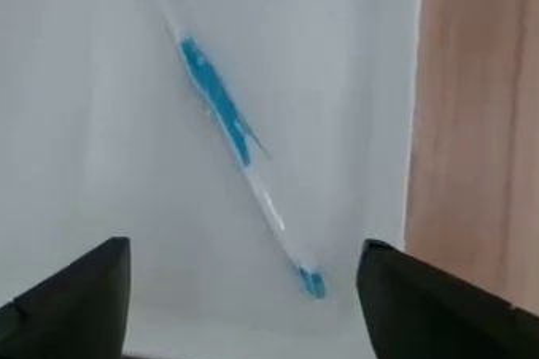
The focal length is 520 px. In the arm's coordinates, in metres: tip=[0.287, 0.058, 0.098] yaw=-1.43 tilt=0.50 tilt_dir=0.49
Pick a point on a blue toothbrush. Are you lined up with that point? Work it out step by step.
Blue toothbrush: at (221, 107)
Spot straight below the gripper: (270, 246)
Gap right in the image ≈ -0.019 m
Gap up in the image ≈ 0.058 m
Image right, in the arm's axes = (cos(yaw), sin(yaw)) = (cos(-1.43), sin(-1.43)) = (0.140, -0.990)
Image up, in the arm's axes = (-sin(yaw), cos(yaw)) = (0.990, 0.140)
Move = gap right × image right + gap up × image up = -0.019 × (0.140, -0.990) + 0.058 × (0.990, 0.140) = (0.055, 0.027) m
Target = tip + move = (0.287, 0.058) + (0.055, 0.027) = (0.342, 0.085) m
Length of the move = √(0.055² + 0.027²) = 0.061 m
Lined up (within 0.02 m)? 0.061 ≥ 0.02, so no
